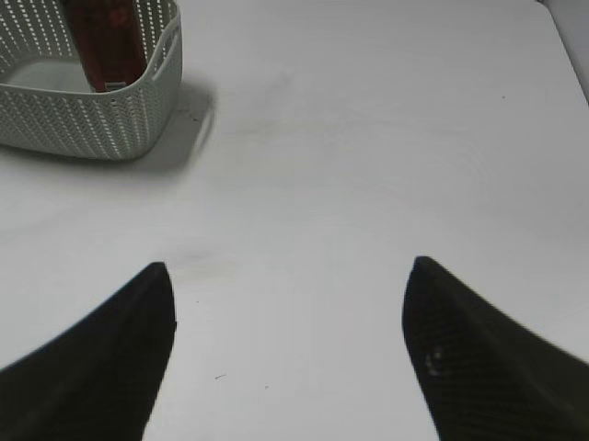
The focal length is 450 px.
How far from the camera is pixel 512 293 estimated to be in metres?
0.348

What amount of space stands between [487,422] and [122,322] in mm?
69

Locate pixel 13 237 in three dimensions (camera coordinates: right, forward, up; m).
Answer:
(-0.225, 0.362, -0.027)

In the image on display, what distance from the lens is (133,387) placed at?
0.092 metres

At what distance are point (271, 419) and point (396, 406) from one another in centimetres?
8.1

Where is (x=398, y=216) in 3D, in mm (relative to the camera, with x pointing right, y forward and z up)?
(88, 387, -11)

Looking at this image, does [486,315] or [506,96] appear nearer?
[486,315]

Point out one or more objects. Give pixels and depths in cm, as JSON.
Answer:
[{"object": "can", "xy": [108, 41], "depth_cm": 35.7}, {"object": "basket", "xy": [102, 118], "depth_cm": 34.7}]

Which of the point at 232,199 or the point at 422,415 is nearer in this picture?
the point at 422,415

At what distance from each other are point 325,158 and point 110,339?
352mm

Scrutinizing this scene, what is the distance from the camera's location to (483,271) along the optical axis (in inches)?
14.11

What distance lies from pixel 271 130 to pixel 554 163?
26.9cm

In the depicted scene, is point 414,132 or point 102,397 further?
point 414,132

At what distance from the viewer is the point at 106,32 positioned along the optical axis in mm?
350

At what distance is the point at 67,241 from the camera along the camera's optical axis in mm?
361

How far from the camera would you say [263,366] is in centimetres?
31.0

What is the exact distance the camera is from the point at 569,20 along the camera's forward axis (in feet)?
1.764

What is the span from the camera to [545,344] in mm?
81
